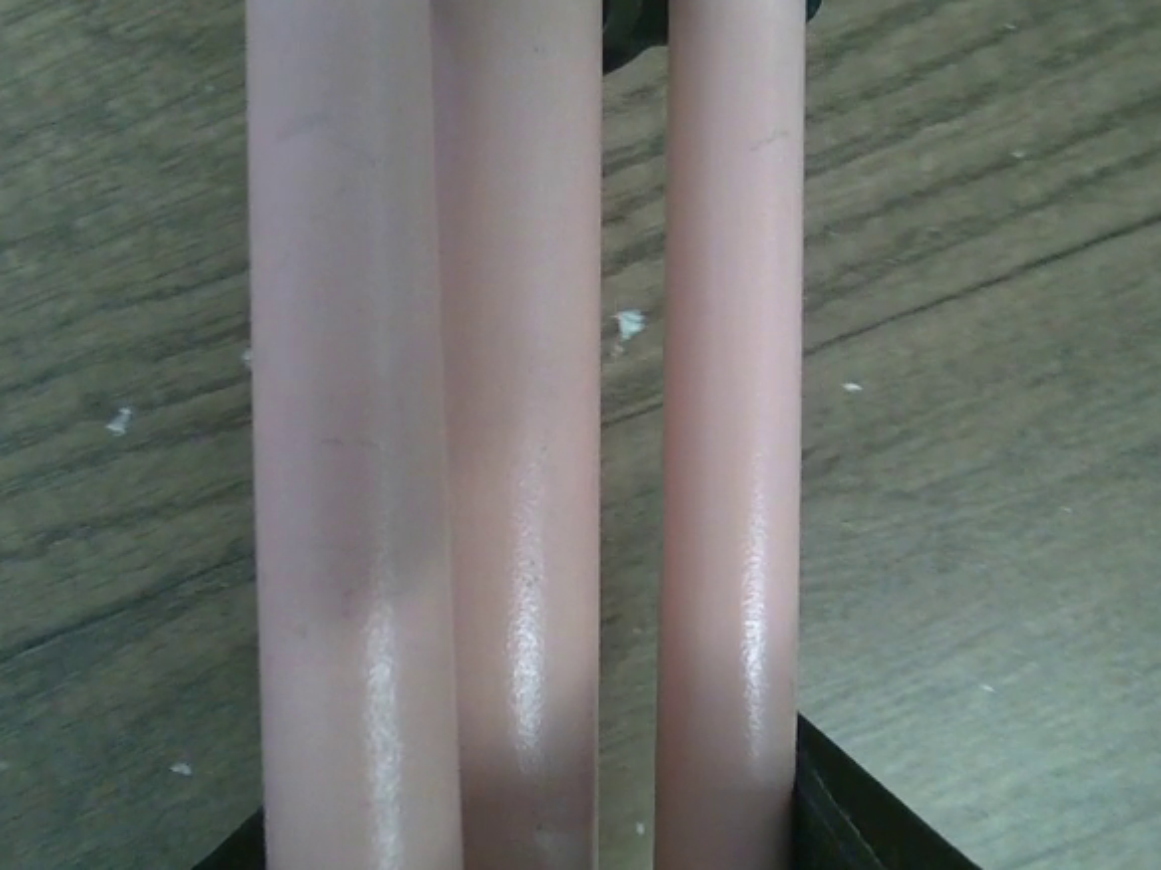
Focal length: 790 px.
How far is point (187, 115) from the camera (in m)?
0.148
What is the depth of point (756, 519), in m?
0.068
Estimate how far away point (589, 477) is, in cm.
6.9
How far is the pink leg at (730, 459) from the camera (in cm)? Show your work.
Actual span ≈ 1.2 cm
Edges: (666, 458), (799, 461)
Span in pixels = √((799 - 666)² + (461 - 458)²) = 133 px
Distance from the camera = focal length × actual span / span in pixels = 790 × 1.2 / 133 = 7.1 cm
